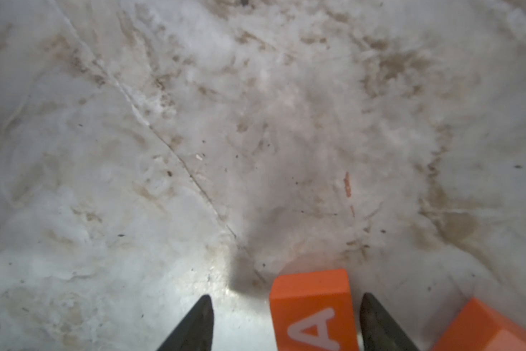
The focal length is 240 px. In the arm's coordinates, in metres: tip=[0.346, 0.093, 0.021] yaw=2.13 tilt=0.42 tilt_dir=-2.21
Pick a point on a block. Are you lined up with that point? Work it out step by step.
Block: at (309, 299)
Where the gripper would land: (288, 306)
Error right in the picture ~ 0.009 m
Error up in the picture ~ 0.009 m
Picture right, in the arm's axes = (cos(yaw), sin(yaw)) = (cos(2.13), sin(2.13)) = (-0.531, 0.848)
Picture up, in the arm's axes = (-sin(yaw), cos(yaw)) = (-0.848, -0.531)
Move = error right * picture right + error up * picture up = 0.009 * (-0.531, 0.848) + 0.009 * (-0.848, -0.531) = (-0.012, 0.003) m
Target = tip + move = (0.346, 0.093) + (-0.012, 0.003) = (0.334, 0.096) m
Distance to move = sqrt((-0.012)**2 + 0.003**2) = 0.012 m
Lined up (within 0.02 m)? 0.012 < 0.02, so yes
